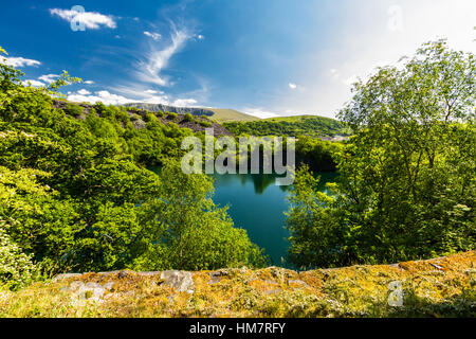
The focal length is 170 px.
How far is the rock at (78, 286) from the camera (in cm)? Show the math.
Endpoints: (69, 286), (85, 286)
Physical size ≈ 36.6 cm
Apparent size = 85 - 69 = 16 px
Depth = focal length * physical size / apparent size = 170 * 36.6 / 16 = 388.9 cm
